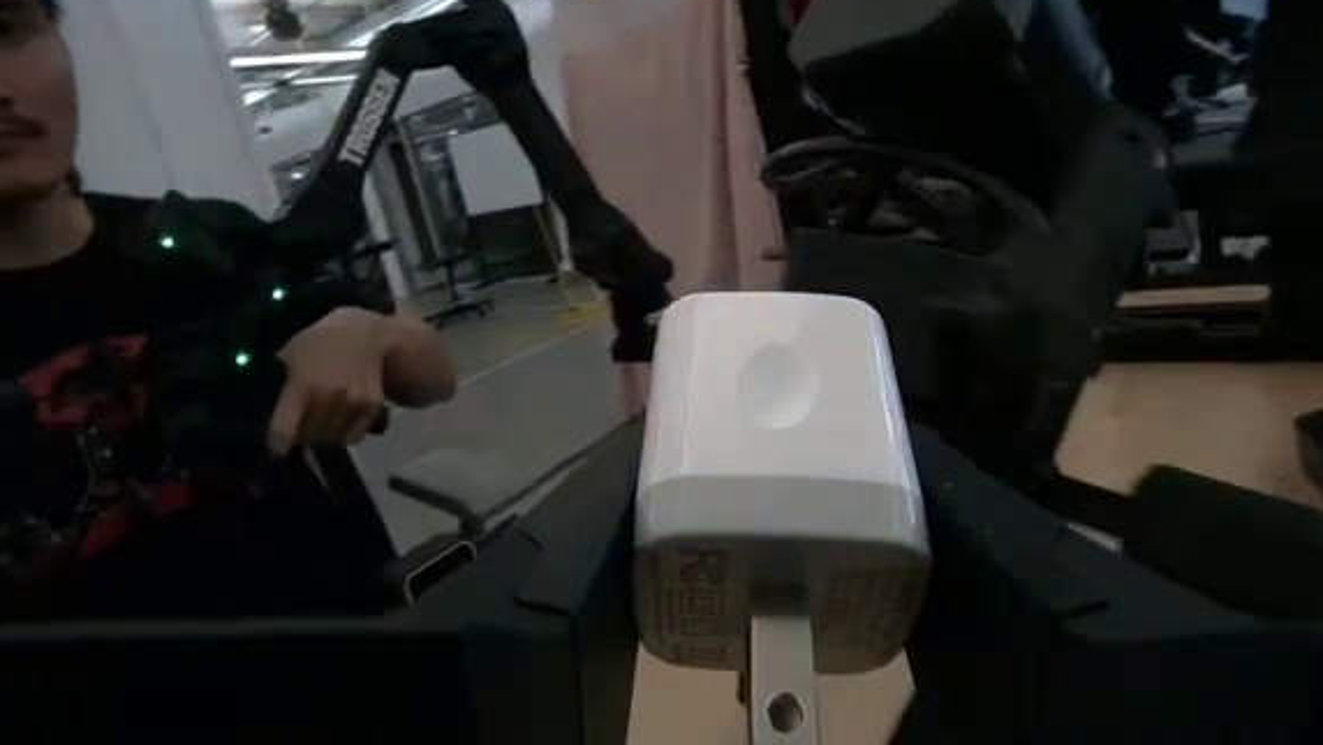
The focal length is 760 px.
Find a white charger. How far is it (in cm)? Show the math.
Position in the image: (780, 517)
Endpoints: (637, 519), (924, 519)
Size in pixels = 924 − 637 = 287 px
Physical size ≈ 3.1 cm
Distance from the camera = focal length × physical size / size in pixels = 760 × 3.1 / 287 = 8.2 cm
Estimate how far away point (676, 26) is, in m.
2.452
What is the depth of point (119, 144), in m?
2.247
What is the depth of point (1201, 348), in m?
0.540
